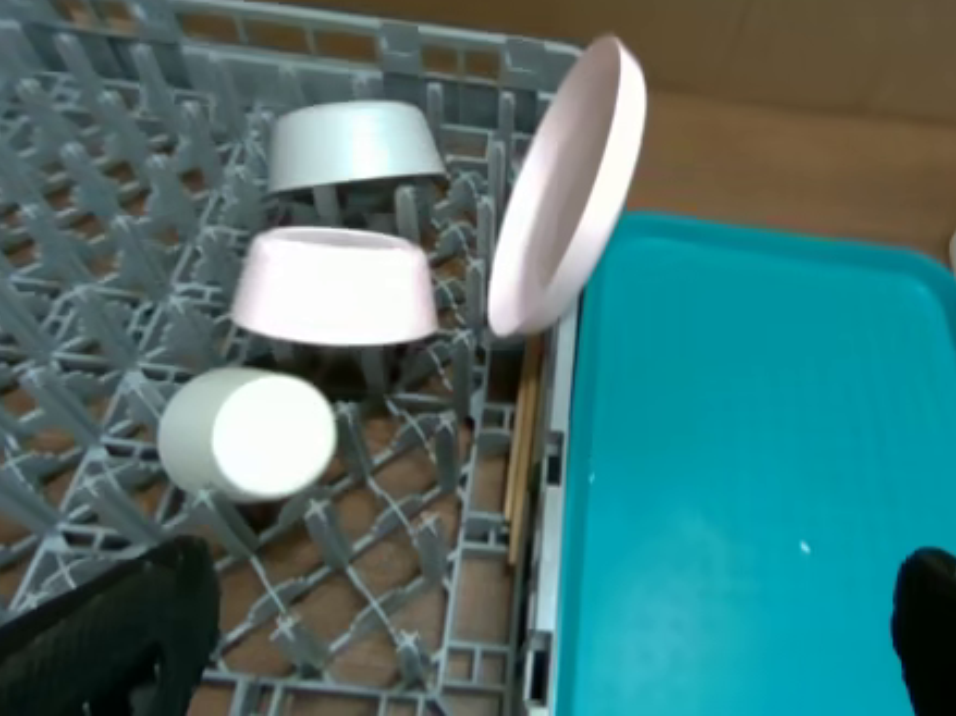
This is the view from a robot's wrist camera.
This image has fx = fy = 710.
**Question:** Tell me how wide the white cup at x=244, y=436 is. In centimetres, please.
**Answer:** 6 cm

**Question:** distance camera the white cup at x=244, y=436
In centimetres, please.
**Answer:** 32 cm

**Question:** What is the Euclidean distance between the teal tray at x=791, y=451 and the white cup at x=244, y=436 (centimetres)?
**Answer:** 33 cm

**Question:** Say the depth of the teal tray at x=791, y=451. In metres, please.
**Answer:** 0.47 m

